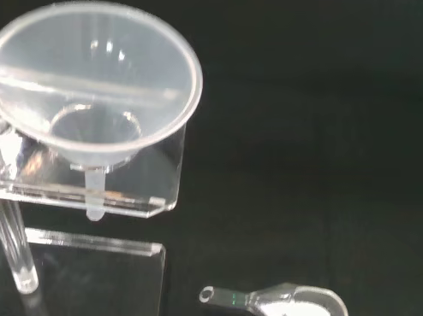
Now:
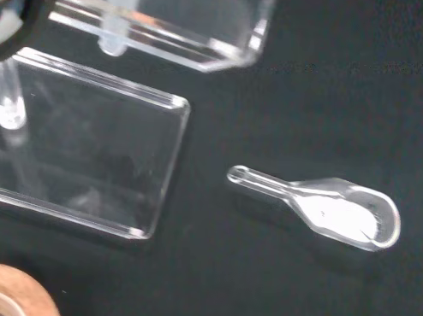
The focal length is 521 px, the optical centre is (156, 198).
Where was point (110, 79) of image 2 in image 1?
[100, 242]
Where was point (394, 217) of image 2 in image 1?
[341, 307]
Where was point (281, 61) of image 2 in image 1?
[227, 204]
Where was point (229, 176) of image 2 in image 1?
[201, 298]
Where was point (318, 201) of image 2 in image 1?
[278, 306]
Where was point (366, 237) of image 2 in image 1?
out of view
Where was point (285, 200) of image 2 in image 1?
[249, 309]
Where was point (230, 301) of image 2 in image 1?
out of view
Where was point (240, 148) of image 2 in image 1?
[209, 275]
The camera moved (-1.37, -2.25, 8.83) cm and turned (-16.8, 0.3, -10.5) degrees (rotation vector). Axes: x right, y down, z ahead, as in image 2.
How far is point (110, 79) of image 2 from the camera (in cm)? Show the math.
In image 1: (100, 242)
Lens distortion: small
With the camera's turn undone = (100, 242) rotated by (16.8, -0.3, 10.5) degrees = (103, 77)
Disparity in x = 103 - 110 = -7 px, too small to triangulate
Depth ≈ 32.7 cm
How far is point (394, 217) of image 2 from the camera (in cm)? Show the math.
In image 1: (341, 307)
Lens distortion: small
With the camera's turn undone = (341, 307) rotated by (16.8, -0.3, 10.5) degrees = (325, 184)
Disparity in x = 325 - 394 = -69 px
Pixels from centre = 325 - 156 = 169 px
Depth = (focal length · move right - pixels from centre · move ahead) / disparity = (521 · (-1.37) - 169 · 8.83) / (-69) = (-713.77 - 1492.27) / (-69) = -2206.04 / (-69) = 32.0 cm
